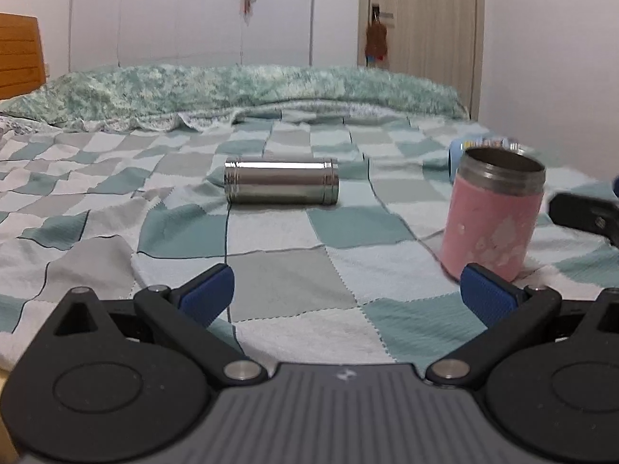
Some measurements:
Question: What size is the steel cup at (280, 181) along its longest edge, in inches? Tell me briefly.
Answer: My estimate is 5.9 inches.

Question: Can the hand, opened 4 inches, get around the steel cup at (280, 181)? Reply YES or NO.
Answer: YES.

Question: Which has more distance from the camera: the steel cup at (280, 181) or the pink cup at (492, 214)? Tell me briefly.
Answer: The steel cup.

